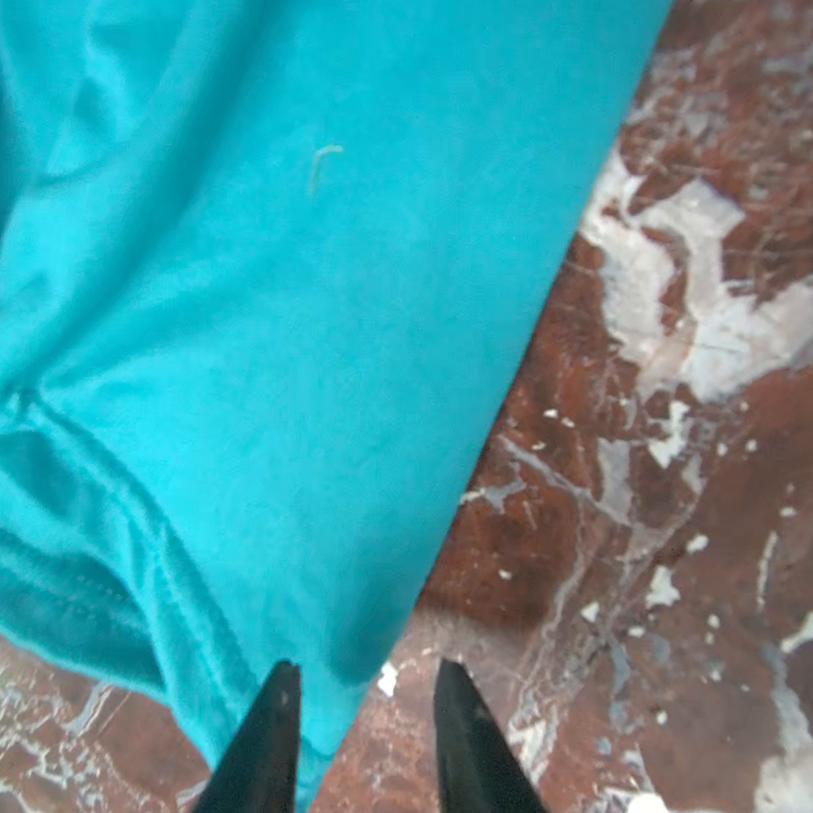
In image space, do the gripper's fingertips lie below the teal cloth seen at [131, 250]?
yes
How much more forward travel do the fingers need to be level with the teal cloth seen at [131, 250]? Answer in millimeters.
43
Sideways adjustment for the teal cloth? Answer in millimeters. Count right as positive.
-48
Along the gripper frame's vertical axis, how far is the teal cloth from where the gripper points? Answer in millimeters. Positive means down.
-70
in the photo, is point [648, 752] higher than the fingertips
no
